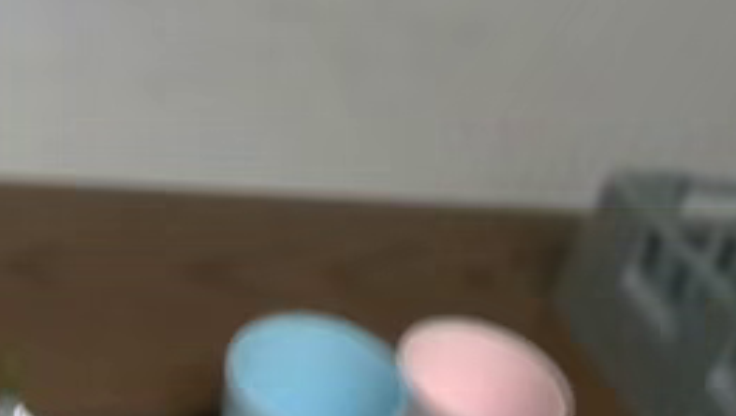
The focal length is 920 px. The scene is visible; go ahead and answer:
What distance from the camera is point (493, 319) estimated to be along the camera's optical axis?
61.1cm

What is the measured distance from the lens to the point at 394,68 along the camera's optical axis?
0.665 meters

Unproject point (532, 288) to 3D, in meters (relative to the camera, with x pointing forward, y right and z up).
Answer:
(0.661, 0.114, -0.058)

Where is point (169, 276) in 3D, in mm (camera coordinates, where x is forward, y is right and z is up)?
(556, -124, -43)

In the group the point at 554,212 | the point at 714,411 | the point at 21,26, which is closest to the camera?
the point at 714,411

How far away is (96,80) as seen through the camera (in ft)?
1.952

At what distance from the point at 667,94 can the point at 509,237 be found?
174 mm

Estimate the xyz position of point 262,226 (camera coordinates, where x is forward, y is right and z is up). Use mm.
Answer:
(639, -76, -13)

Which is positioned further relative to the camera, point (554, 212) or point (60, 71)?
point (554, 212)

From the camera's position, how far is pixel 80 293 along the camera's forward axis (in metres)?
0.518

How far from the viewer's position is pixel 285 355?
0.398 meters

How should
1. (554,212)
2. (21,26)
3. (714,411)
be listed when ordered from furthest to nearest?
(554,212) > (21,26) > (714,411)

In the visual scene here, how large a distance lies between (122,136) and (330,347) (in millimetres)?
288

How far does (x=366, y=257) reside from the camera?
2.092 ft

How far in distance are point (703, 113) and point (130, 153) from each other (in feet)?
1.522

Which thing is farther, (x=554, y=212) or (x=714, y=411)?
(x=554, y=212)

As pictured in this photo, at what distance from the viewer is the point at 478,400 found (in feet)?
1.427

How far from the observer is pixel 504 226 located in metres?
0.736

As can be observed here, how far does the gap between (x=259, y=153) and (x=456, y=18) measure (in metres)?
0.168

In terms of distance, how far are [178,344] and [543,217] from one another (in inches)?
14.39

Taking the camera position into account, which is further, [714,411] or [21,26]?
[21,26]

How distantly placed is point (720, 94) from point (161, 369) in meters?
0.523

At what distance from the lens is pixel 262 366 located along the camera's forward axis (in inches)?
15.41
